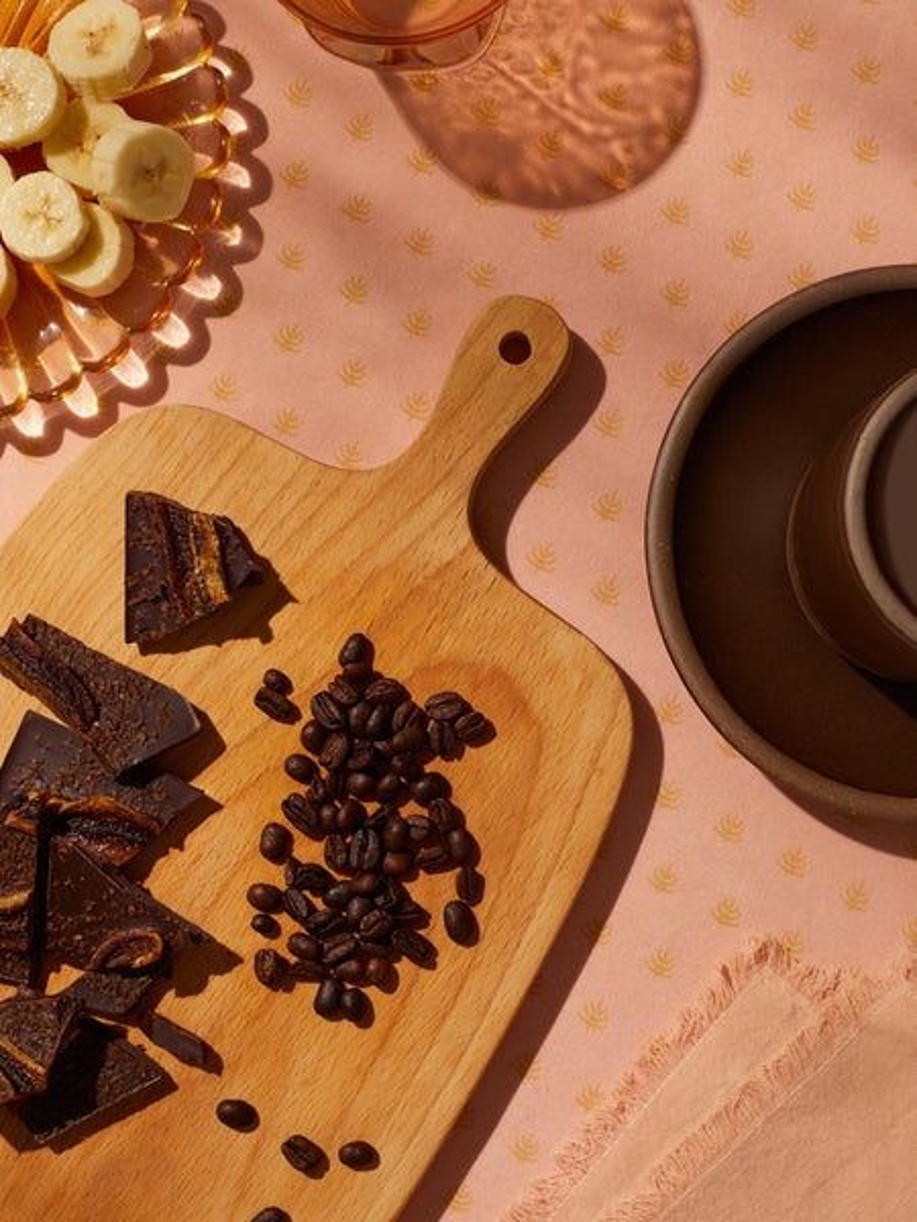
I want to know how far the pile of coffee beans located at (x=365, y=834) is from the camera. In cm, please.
49.0 centimeters.
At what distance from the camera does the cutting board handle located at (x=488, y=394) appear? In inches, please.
19.7 inches.
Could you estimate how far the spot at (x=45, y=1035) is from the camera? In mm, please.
481 millimeters.
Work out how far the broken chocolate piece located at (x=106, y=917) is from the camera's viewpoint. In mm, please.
489 millimeters.
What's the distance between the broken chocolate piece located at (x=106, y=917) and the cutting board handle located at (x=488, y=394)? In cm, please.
18.2 centimeters.
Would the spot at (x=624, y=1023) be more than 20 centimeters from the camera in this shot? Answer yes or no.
Yes.
